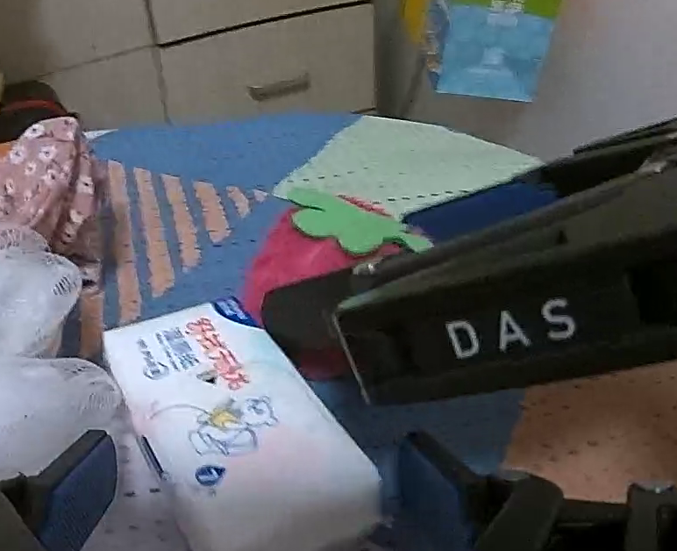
Query: Along the viewing direction, how far away is point (371, 312)? A rough figure will do. Spell it out.
Result: four inches
Query: I'd like to know which is nearer the camera: point (473, 255) or point (174, 493).
Result: point (473, 255)
Query: whats closer to the camera point (221, 407) or point (159, 3)
Result: point (221, 407)
Query: Give the 3D distance separating point (159, 3) and point (174, 493). A rough figure will do. Spell it out.
Result: thirty-two inches
Query: Find the real distance, not the image one, between point (334, 489) and point (175, 359). A rough figure will do. Spell it out.
Result: two inches
